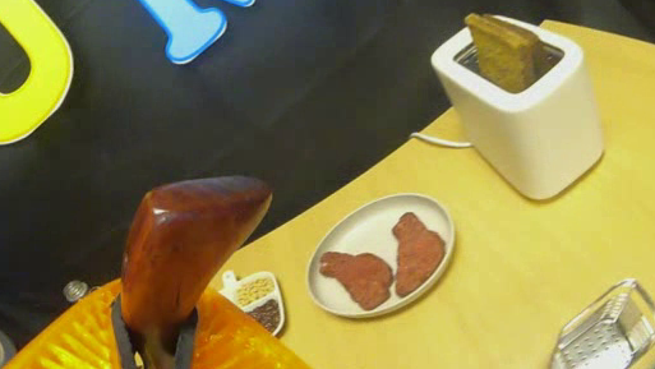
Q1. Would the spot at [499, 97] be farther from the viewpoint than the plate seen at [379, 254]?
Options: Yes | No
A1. No

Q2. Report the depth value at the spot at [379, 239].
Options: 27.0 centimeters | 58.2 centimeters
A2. 58.2 centimeters

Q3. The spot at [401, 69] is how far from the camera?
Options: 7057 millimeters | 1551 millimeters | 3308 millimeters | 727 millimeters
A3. 727 millimeters

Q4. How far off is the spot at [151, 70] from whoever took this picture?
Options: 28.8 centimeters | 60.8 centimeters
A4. 60.8 centimeters

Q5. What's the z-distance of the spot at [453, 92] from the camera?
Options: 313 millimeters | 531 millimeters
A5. 531 millimeters

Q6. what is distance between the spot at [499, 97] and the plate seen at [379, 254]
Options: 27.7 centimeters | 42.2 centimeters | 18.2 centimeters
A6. 27.7 centimeters

